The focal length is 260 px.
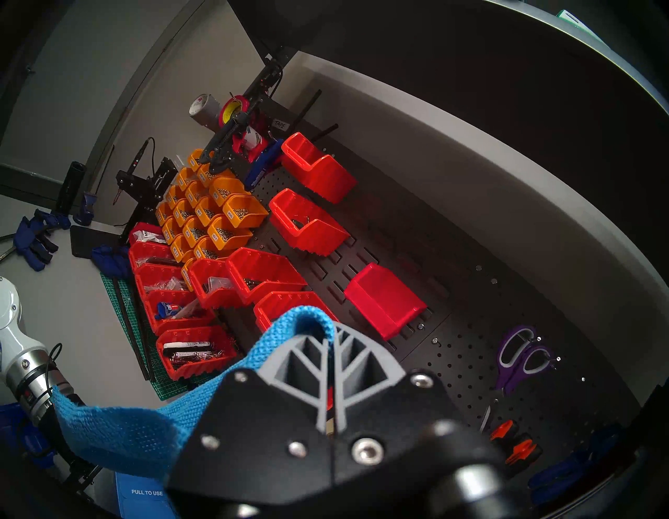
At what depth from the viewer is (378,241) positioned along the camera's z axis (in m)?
0.541

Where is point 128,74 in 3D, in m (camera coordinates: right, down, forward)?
(-1.536, -1.391, 1.529)

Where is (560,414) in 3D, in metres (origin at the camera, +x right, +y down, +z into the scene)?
(0.391, 0.267, 0.335)

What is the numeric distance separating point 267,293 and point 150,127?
176.9cm

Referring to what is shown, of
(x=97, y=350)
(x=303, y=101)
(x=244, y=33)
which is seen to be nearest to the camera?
(x=97, y=350)

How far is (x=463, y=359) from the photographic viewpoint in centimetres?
43.1

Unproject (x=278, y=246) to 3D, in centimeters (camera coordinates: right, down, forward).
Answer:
(-13.4, -2.8, 66.1)

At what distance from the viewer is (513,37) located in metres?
0.221

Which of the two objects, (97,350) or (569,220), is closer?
(569,220)

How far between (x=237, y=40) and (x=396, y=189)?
53.42 inches

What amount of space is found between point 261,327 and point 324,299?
0.571 feet

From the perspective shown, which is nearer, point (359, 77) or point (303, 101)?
point (359, 77)

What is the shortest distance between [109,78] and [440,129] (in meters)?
2.332

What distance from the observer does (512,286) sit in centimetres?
41.6

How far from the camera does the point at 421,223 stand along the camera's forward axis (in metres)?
0.507

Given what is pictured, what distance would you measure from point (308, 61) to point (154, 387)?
1.172m

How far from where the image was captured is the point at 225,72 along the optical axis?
1.177 metres

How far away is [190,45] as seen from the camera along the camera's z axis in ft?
4.804

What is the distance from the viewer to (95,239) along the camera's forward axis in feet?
2.438

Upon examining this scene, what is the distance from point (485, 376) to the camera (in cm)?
40.9

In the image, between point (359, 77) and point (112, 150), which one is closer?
point (359, 77)

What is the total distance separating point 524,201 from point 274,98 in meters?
0.923

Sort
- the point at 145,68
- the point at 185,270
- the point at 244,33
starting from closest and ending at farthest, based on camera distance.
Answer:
the point at 185,270
the point at 244,33
the point at 145,68
